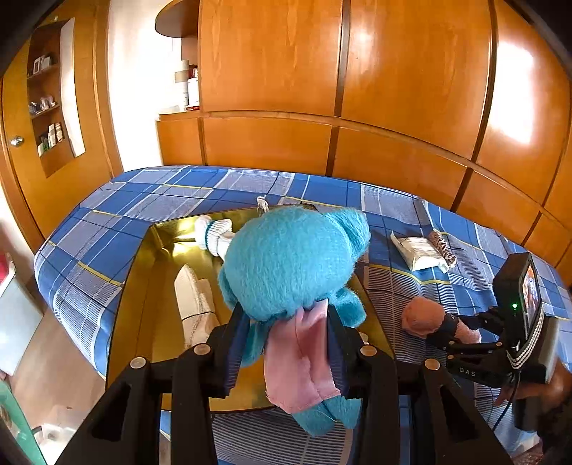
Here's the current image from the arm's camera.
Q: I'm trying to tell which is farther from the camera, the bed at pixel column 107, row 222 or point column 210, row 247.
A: The bed at pixel column 107, row 222.
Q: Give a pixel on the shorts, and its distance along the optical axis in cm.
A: I'd need a view that shows the shorts, and this one doesn't.
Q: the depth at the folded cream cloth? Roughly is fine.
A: ~23 cm.
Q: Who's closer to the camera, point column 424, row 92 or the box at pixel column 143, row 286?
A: The box at pixel column 143, row 286.
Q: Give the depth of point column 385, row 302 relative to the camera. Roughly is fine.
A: ~26 cm.
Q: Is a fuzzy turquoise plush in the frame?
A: Yes.
